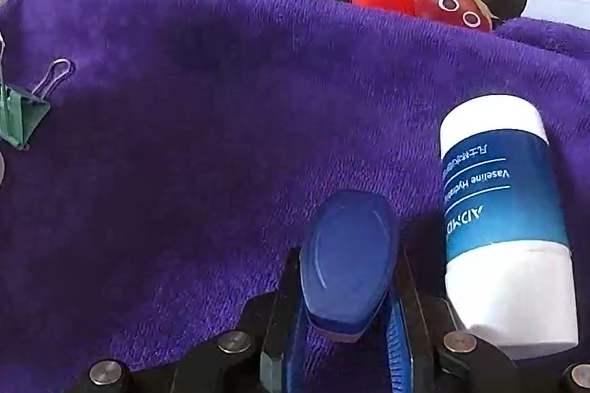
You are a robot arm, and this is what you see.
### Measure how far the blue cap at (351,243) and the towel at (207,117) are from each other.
Approximately 9.3 centimetres.

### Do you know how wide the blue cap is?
It measures about 2.2 centimetres.

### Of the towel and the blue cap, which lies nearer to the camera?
I'd say the blue cap.

